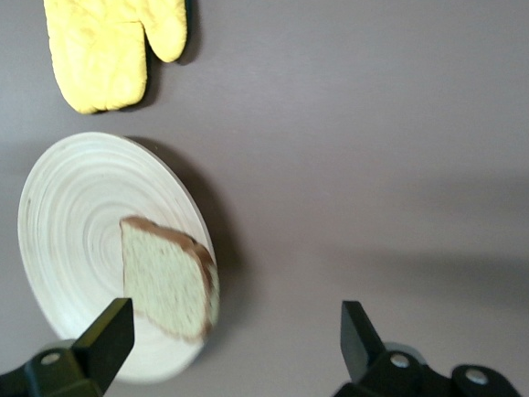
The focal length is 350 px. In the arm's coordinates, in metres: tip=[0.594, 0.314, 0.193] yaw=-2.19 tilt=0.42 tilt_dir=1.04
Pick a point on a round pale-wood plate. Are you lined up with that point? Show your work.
Round pale-wood plate: pixel (93, 179)
Where the gripper would land: (329, 214)
Gap right in the image ≈ -0.267 m
Gap up in the image ≈ 0.023 m
Image right, in the arm's axes = (cos(yaw), sin(yaw)) = (cos(-2.19), sin(-2.19)) = (-0.580, -0.814)
Image up, in the arm's axes = (-sin(yaw), cos(yaw)) = (0.814, -0.580)
Move = gap right × image right + gap up × image up = -0.267 × (-0.580, -0.814) + 0.023 × (0.814, -0.580) = (0.174, 0.204) m
Goal = tip + move = (0.594, 0.314) + (0.174, 0.204) = (0.768, 0.518) m
Distance to move = √(0.174² + 0.204²) = 0.268 m
Lined up (within 0.02 m)? 0.268 ≥ 0.02, so no
